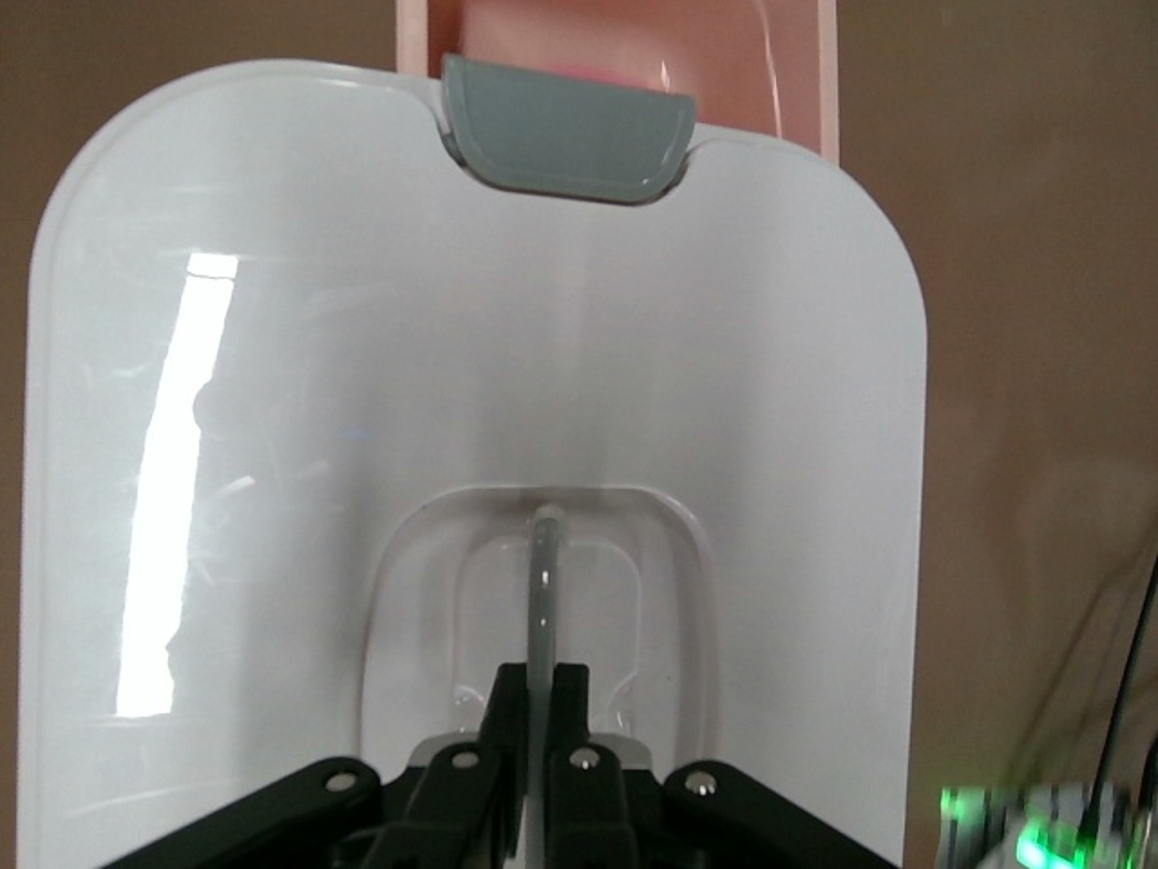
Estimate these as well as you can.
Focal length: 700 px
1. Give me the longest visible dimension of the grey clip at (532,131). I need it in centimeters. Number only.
6
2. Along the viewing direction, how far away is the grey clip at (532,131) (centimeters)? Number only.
17
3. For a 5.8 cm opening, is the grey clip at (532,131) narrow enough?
yes
